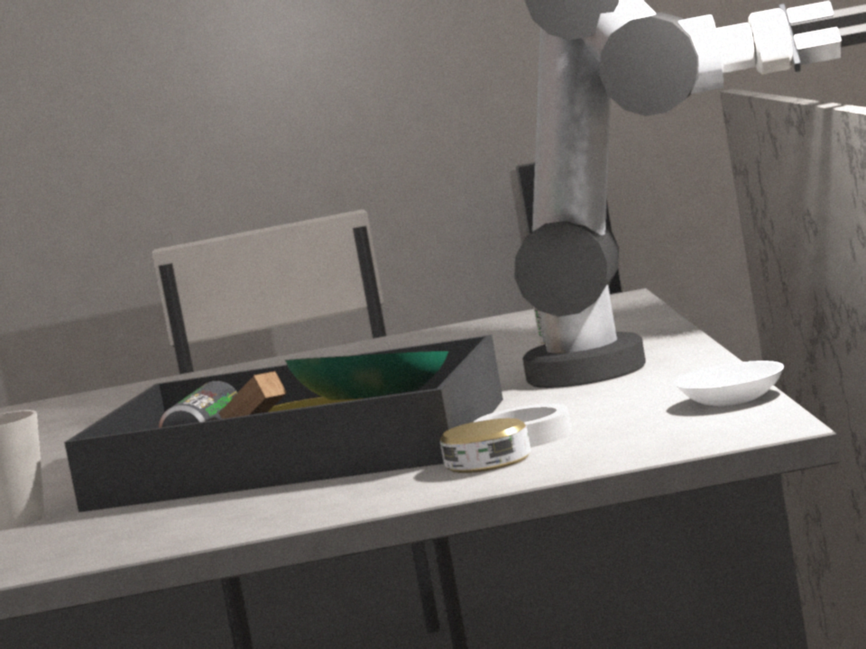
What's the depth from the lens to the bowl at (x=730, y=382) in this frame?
Close to 2.28 m.
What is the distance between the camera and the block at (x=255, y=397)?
Its depth is about 2.27 m.
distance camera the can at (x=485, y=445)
Estimated at 2.11 m.
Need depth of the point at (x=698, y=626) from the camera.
The camera is 4.11 m from the point at (x=698, y=626).
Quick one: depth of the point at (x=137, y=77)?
Maybe 5.31 m.
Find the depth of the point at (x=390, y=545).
About 2.01 m.
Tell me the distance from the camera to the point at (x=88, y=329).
About 5.36 m from the camera.
